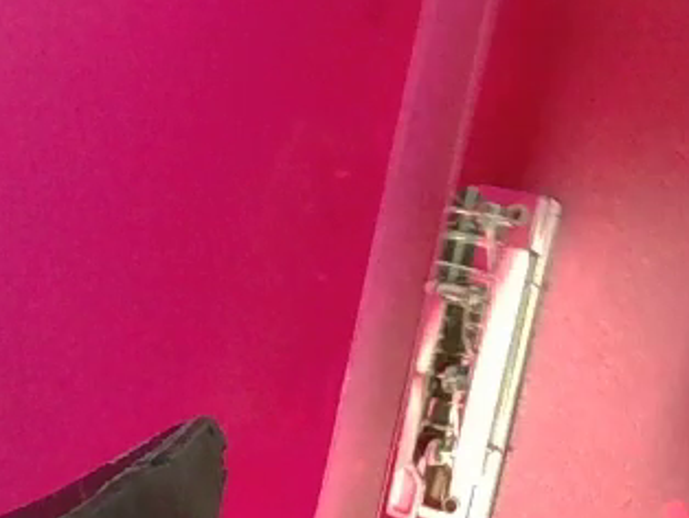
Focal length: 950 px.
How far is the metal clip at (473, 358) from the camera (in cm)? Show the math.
Real size ≈ 3.1 cm
Edge pixels: (419, 347), (522, 369)
Apparent size = √((522 − 419)² + (369 − 347)²) = 105 px
Depth = focal length × real size / apparent size = 950 × 3.1 / 105 = 28.0 cm
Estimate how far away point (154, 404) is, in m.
0.214
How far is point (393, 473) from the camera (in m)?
0.285
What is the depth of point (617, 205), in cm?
26.3
